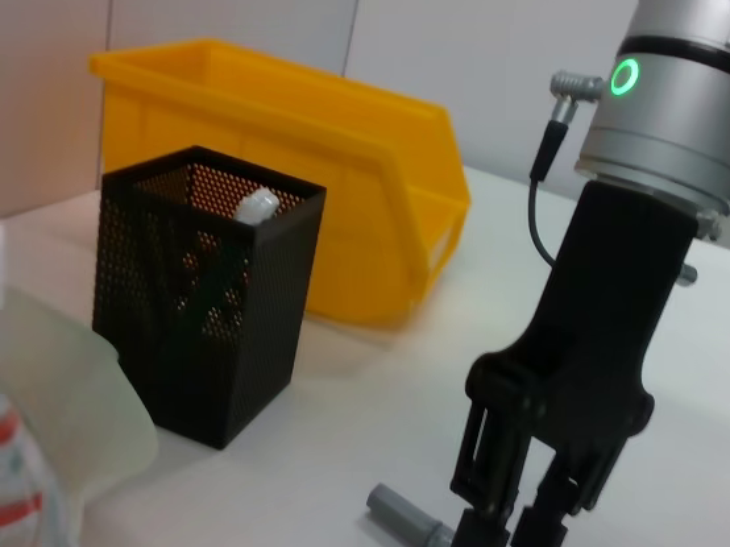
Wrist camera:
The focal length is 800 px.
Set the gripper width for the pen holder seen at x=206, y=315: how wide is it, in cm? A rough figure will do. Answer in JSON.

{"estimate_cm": 9}

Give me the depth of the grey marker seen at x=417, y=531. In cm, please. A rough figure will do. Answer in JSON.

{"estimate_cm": 33}

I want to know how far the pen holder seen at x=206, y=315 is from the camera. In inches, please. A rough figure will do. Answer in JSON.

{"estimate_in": 13}

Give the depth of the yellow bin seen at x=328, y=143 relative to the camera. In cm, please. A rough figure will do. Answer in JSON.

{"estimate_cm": 44}

